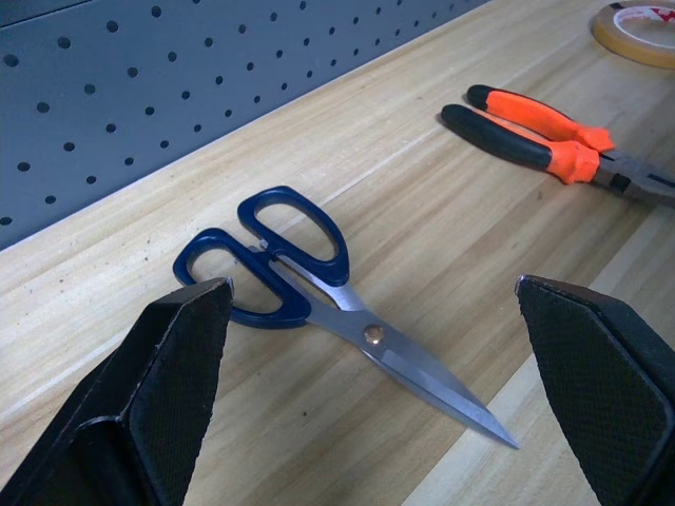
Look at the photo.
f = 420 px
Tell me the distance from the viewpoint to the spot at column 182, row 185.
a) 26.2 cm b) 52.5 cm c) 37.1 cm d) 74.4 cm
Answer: a) 26.2 cm
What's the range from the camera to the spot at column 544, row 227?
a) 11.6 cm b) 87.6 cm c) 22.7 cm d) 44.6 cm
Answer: c) 22.7 cm
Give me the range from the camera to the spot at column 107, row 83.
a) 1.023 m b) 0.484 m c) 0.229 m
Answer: c) 0.229 m
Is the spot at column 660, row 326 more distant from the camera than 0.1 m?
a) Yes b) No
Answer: a) Yes
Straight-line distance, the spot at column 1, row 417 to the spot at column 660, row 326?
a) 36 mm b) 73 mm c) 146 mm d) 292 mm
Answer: d) 292 mm
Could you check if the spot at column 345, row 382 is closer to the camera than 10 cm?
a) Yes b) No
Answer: b) No
